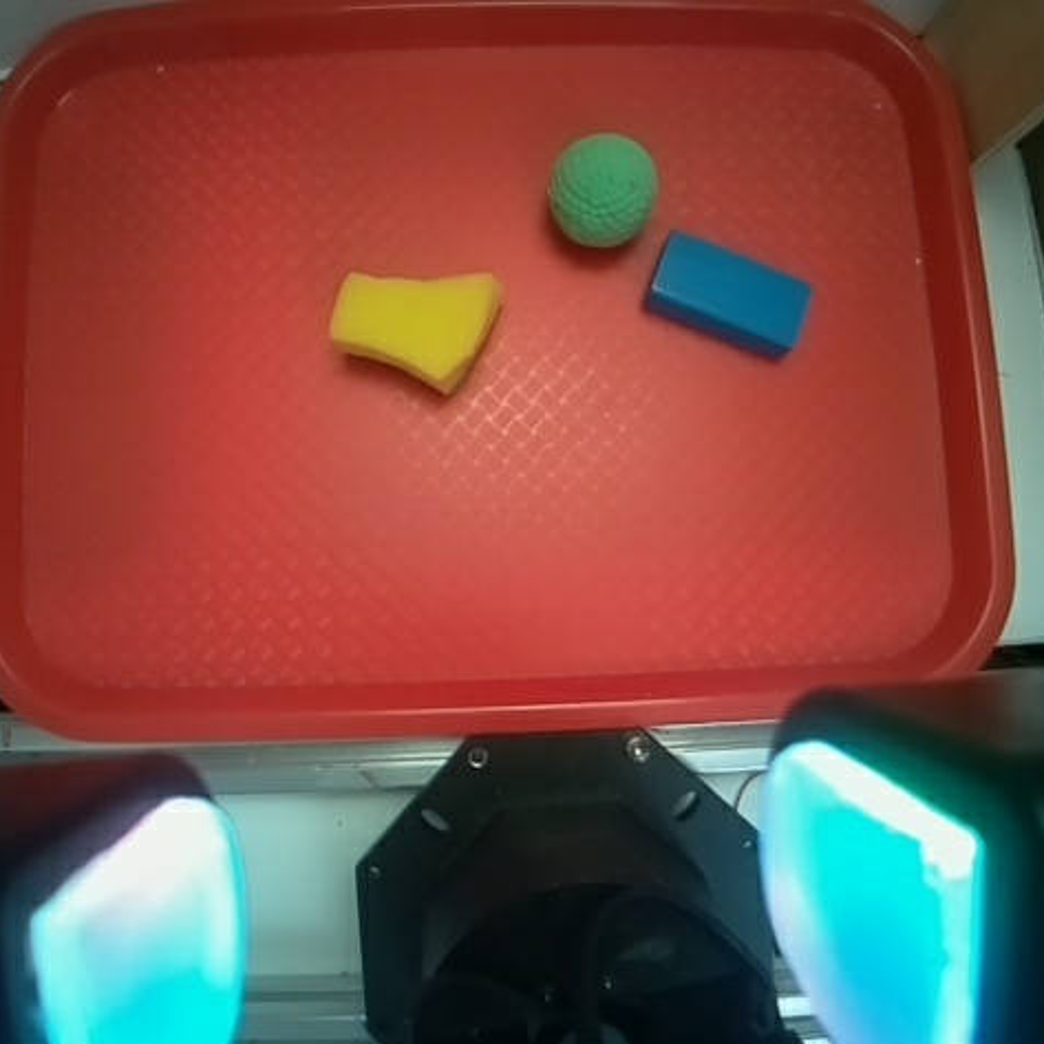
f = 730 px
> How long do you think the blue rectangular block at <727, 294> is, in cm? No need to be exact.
~6 cm
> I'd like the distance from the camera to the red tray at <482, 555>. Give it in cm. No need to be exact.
~29 cm
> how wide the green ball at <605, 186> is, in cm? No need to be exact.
~4 cm
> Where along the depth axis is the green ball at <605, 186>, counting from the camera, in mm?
~266 mm
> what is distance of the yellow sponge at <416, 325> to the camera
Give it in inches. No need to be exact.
~11 in
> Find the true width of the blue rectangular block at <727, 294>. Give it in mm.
~33 mm
